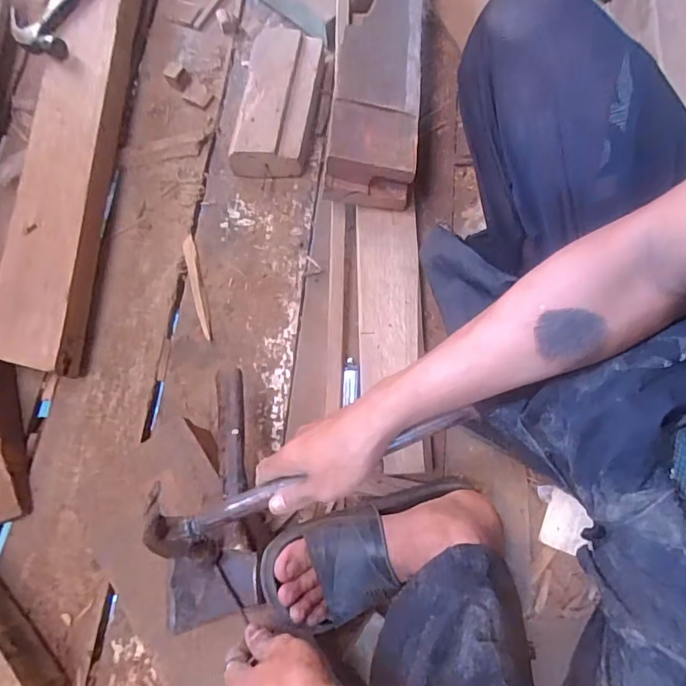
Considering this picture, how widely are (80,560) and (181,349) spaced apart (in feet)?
0.913

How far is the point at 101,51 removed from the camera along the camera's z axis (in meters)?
0.808

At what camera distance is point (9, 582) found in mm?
649

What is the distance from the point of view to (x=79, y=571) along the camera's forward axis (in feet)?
2.098

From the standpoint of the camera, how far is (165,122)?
843 millimetres

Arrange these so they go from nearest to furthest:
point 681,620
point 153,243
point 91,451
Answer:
1. point 681,620
2. point 91,451
3. point 153,243

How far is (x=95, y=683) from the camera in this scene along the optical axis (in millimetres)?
604

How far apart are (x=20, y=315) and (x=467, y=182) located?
649 millimetres

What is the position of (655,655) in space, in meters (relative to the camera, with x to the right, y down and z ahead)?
(0.187, 0.187, 0.287)

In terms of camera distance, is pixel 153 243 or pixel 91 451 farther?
pixel 153 243

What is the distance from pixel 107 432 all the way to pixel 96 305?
0.181 metres

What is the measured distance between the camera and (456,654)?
15.70 inches

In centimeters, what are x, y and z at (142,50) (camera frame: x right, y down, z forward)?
(-32.8, -48.5, 85.7)

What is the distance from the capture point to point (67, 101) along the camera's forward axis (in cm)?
78.2

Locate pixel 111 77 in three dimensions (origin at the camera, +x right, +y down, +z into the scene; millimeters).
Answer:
(-358, -416, 813)

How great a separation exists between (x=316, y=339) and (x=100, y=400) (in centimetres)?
29.4

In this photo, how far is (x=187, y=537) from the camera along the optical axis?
48.0 centimetres

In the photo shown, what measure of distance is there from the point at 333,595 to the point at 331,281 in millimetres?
405

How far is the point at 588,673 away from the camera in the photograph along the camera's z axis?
357 mm

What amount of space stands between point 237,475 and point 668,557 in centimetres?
41.3

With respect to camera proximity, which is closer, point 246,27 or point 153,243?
point 153,243

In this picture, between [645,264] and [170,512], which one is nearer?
[645,264]

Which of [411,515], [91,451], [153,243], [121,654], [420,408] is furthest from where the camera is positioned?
[153,243]
